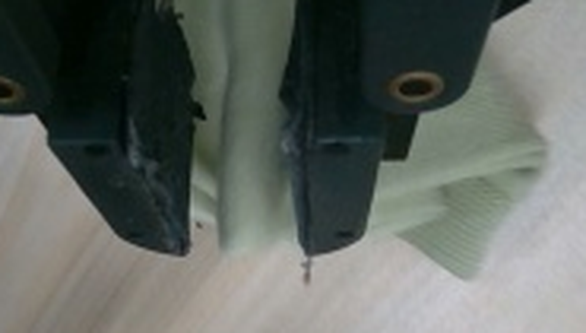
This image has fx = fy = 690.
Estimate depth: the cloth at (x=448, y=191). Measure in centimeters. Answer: 14.7 cm.
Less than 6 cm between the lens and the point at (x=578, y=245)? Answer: No.
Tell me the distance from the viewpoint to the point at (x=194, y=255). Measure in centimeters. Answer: 17.0 cm.
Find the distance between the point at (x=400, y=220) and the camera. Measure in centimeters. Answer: 14.8 cm.
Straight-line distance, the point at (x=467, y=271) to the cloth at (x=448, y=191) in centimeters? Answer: 2.0 cm.
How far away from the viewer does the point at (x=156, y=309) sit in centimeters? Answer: 17.8 cm.
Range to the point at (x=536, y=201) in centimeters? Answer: 14.5 cm.
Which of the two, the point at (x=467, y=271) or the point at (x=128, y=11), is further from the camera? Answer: The point at (x=467, y=271).
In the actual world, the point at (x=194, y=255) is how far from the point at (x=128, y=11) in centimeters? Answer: 10.7 cm.
